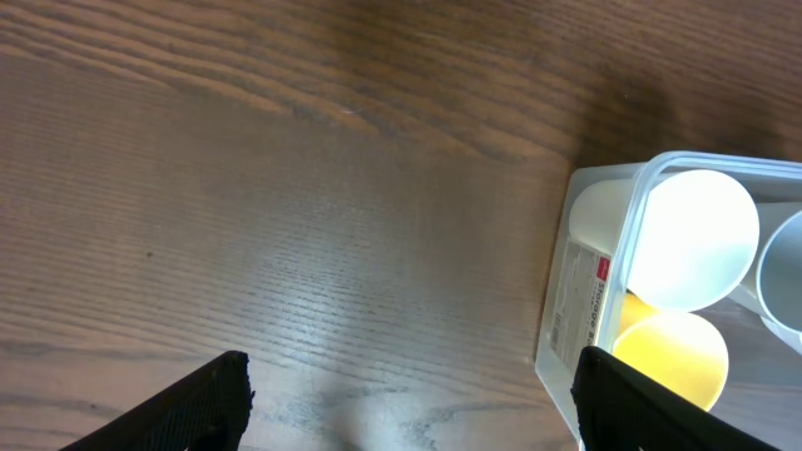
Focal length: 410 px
What side-to-side motion aligns the claw with the container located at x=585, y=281?
Right by 110 millimeters
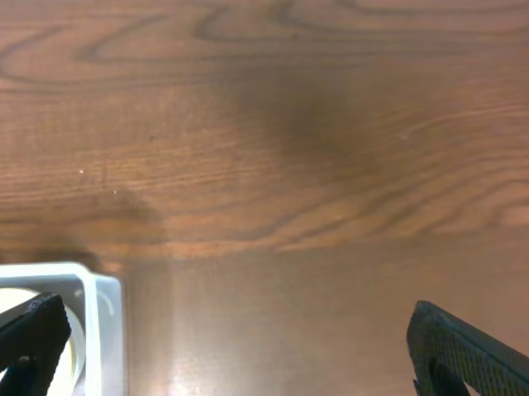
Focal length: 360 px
What side-to-side motion aligns the claw with the container located at x=89, y=290?
Left by 105 millimeters
